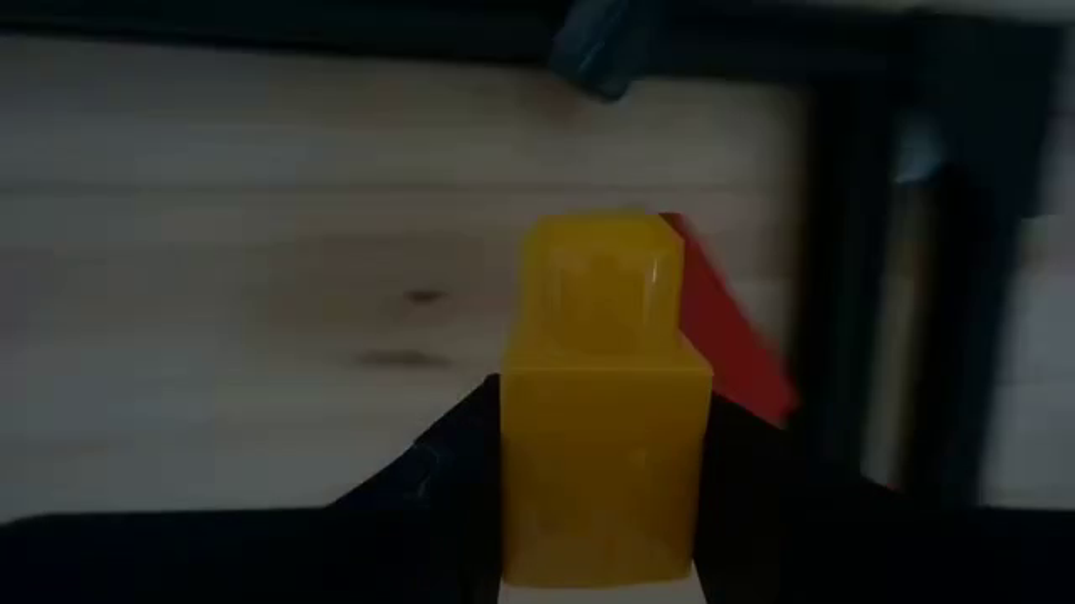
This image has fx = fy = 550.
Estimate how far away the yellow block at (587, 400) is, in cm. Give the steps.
Physical span ~ 3.1 cm
Opposite edges: (501, 400), (707, 400)
Span in pixels = 707 - 501 = 206 px
Distance = focal length * physical span / span in pixels = 550 * 3.1 / 206 = 8.3 cm
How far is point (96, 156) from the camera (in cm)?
13.4
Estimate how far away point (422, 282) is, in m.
0.157
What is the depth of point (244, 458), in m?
0.155
